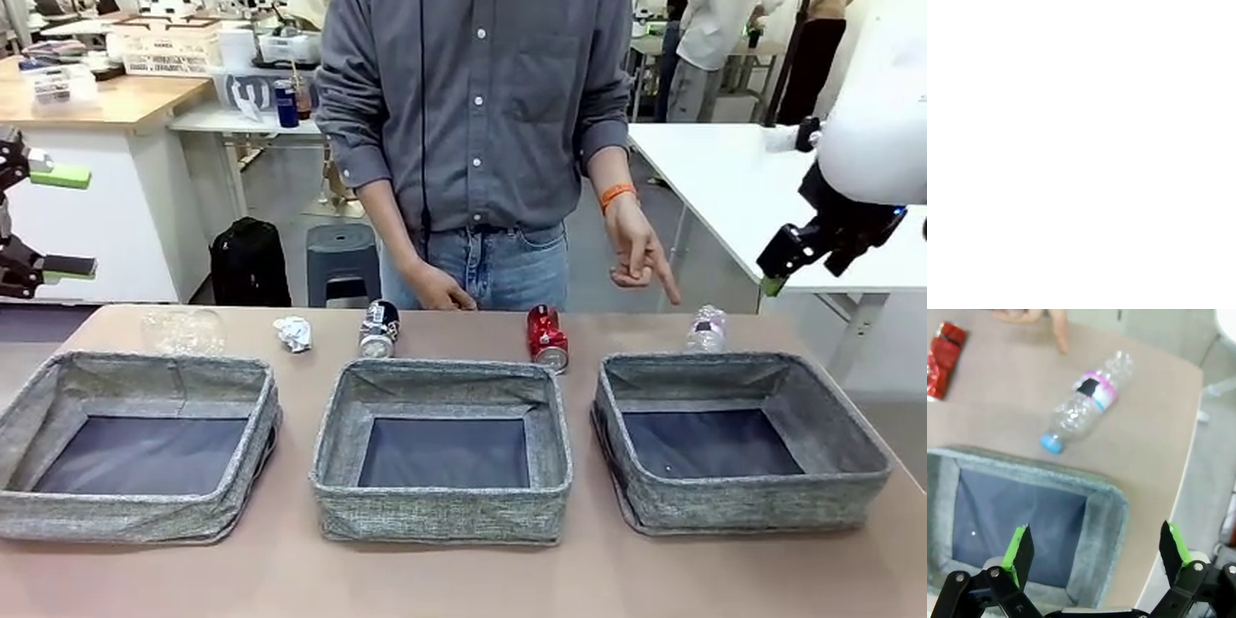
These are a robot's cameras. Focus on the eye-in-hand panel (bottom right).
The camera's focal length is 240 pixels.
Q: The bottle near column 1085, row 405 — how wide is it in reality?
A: 5.1 centimetres
